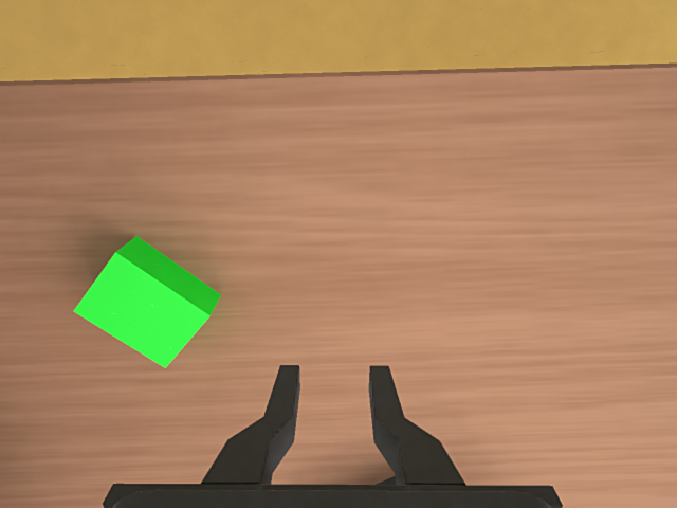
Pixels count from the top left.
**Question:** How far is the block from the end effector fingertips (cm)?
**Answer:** 12.7

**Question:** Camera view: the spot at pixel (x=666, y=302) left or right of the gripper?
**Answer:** right

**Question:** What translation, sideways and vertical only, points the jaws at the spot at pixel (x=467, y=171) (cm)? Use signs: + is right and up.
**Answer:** (+7.1, +5.1)

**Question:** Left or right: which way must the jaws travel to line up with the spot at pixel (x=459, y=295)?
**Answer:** right

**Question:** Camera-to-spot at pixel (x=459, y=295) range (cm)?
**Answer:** 25.2

